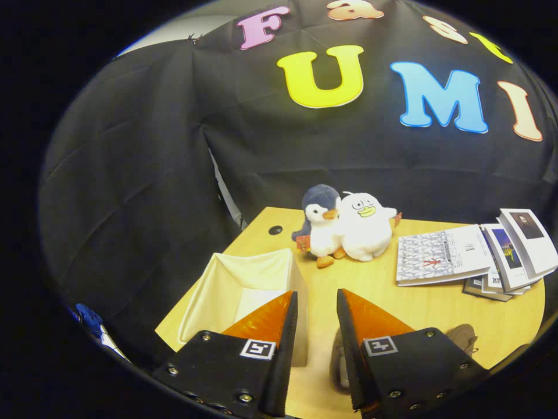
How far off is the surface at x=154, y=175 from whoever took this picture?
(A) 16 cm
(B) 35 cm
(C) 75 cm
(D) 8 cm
(C)
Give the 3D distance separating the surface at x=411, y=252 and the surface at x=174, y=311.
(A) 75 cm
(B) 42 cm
(A)
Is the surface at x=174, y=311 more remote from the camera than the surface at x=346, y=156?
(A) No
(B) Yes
(A)
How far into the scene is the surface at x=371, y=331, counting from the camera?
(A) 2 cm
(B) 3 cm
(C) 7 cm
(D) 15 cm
(C)
